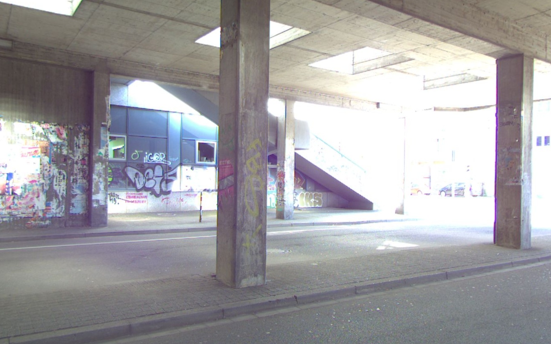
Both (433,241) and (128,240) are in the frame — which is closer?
(128,240)

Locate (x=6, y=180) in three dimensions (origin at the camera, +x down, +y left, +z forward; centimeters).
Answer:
(22, 724, 1059)

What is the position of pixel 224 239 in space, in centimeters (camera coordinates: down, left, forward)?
(83, 66, 529)

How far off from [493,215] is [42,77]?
11955mm

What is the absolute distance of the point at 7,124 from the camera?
34.8 ft

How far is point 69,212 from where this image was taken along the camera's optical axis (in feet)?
37.9

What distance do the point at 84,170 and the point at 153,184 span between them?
4.89 m

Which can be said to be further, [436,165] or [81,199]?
[436,165]

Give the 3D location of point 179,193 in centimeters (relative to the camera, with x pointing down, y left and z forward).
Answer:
(86, 409, 1735)

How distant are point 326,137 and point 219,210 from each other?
17399 mm

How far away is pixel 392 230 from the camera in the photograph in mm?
12474

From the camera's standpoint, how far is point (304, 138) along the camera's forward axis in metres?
17.5

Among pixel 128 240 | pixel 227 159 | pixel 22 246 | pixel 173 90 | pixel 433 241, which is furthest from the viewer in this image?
pixel 173 90

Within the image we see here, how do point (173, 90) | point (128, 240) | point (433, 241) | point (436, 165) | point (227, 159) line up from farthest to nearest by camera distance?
point (436, 165)
point (173, 90)
point (433, 241)
point (128, 240)
point (227, 159)

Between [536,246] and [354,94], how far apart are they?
9.87 m

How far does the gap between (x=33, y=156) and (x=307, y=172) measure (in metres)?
13.1

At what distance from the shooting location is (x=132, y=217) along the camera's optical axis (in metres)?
13.8

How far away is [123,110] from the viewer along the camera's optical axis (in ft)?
52.3

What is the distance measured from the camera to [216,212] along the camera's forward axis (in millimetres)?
5440

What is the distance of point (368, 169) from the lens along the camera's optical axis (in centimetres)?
2434

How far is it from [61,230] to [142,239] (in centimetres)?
247

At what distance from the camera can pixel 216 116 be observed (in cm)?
548

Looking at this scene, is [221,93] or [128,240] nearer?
[221,93]
